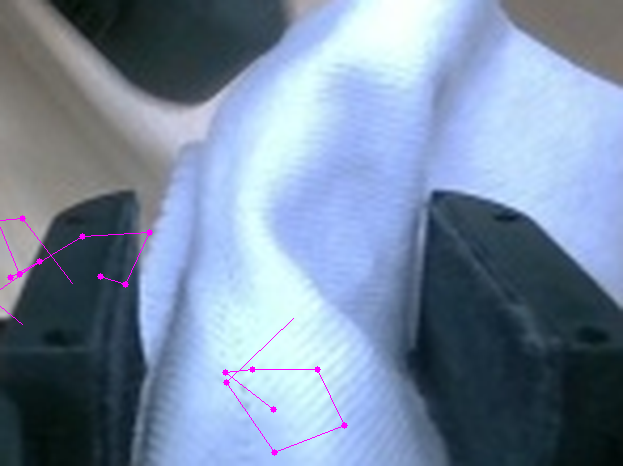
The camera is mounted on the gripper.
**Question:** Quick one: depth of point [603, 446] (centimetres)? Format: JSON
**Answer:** {"result_cm": 7.7}

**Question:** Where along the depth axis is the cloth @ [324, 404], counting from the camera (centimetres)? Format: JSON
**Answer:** {"result_cm": 8.7}

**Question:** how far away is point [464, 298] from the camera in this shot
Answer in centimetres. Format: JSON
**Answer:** {"result_cm": 9.0}

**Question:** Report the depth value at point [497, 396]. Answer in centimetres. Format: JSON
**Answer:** {"result_cm": 8.4}

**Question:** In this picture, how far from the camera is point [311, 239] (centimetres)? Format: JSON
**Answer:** {"result_cm": 9.7}

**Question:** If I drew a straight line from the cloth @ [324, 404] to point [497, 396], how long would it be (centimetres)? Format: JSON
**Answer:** {"result_cm": 1.6}

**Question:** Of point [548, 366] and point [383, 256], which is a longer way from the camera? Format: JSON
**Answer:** {"result": "point [383, 256]"}

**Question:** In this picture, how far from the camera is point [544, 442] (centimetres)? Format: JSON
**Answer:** {"result_cm": 7.6}

